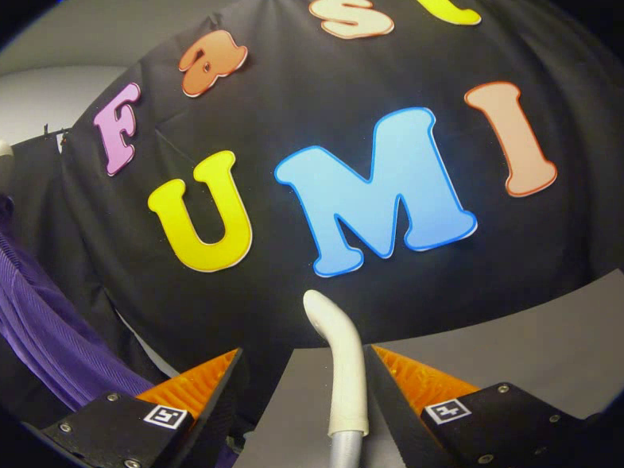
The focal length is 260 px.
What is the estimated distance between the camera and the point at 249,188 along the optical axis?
587mm

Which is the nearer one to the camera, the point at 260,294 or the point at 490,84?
the point at 490,84

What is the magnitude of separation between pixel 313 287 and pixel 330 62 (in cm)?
60.0

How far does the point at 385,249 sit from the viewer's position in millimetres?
529

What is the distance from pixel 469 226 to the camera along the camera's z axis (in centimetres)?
46.7

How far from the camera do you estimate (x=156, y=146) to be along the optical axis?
0.631m

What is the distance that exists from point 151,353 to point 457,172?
3.777 ft

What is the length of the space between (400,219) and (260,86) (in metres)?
0.478

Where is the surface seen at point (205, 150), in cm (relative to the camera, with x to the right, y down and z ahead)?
(-27.0, -24.7, 59.7)

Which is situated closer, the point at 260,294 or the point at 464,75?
the point at 464,75

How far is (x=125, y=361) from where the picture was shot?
0.722 m

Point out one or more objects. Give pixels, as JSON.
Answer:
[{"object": "white steamer handle", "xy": [343, 365]}]

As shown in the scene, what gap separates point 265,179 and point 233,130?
169 millimetres

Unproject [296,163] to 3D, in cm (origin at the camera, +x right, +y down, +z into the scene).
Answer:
(-3.3, -17.5, 54.3)

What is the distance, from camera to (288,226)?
0.581 metres

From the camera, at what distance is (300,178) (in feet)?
1.800

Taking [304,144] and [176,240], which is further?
[176,240]

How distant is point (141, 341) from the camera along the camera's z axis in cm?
74.9
